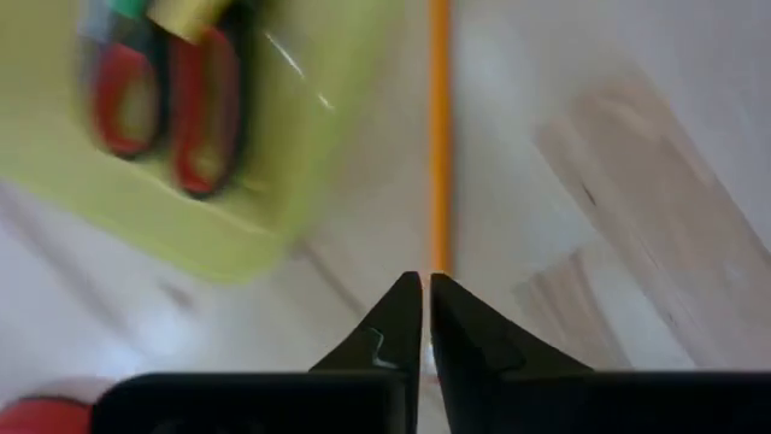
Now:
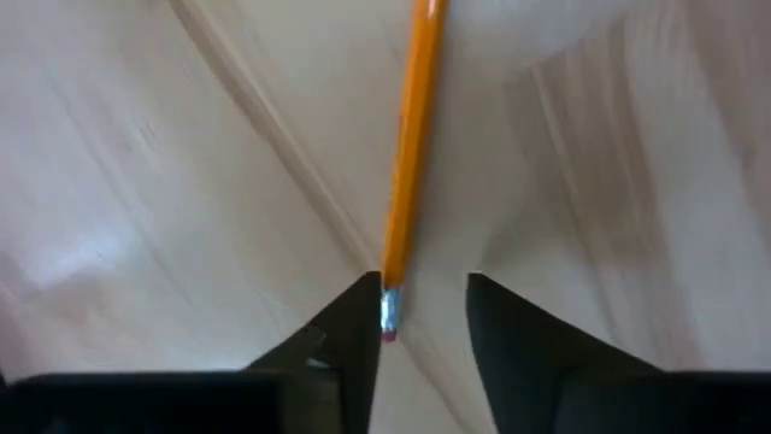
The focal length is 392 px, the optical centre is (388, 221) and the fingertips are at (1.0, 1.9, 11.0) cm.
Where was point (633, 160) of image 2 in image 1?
[602, 327]
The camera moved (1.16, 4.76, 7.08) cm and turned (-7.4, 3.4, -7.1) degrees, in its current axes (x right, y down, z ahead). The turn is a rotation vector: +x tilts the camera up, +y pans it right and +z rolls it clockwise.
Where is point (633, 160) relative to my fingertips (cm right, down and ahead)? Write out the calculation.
Match in image 1: (602, 327)
Lens distortion: small
Corrected for the turn = (602, 327) rotated by (7.4, -3.4, 7.1) degrees = (556, 295)
Parallax in y = 295 - 160 = 135 px
Pixels from centre = 295 - 221 = 74 px
Depth = (focal length * move down - pixels from centre * move ahead) / parallax = (392 * 4.76 - 74 * 7.08) / 135 = (1865.92 - 523.92) / 135 = 1342 / 135 = 9.9 cm
Right of the camera = (x - centre x) * depth / focal length = (633 - 388) * 9.9 / 392 = 6.2 cm
Down from the camera = (y - centre y) * depth / focal length = (160 - 221) * 9.9 / 392 = -1.5 cm
Offset = (right, down, depth) - fingertips = (6.2, -1.5, 9.9) - (1.0, 1.9, 11.0) = (5.2, -3.4, -1.1) cm
Between the fingers? no
